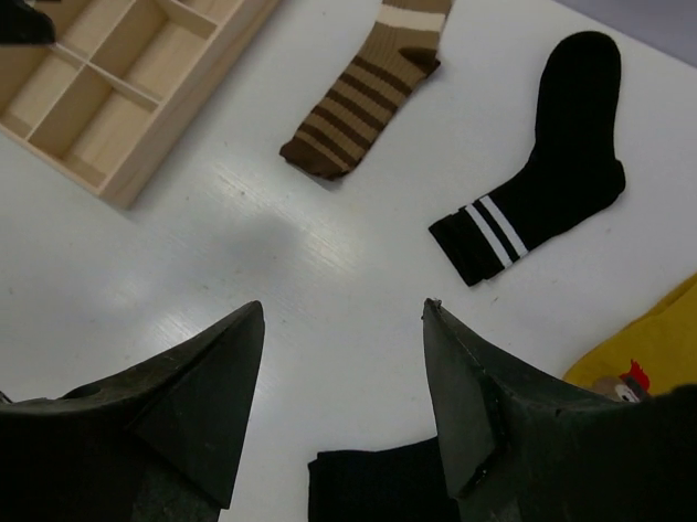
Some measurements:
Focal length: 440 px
Input: How far is the plain black sock at (380, 487) from where the picture was taken? Reply in plain English.
Output: That's 0.395 m.
Input: Compute the depth of the banded sock at (558, 162) in camera coordinates. Reply in plain English.
Output: That's 0.427 m.
Input: Which of these two is further from the camera: point (439, 366), point (127, 479)? Reply in plain English.
Output: Point (439, 366) sits farther back.
Input: How far is point (107, 256) from where the picture was taken? Reply in plain English.
Output: Somewhere near 0.481 m.
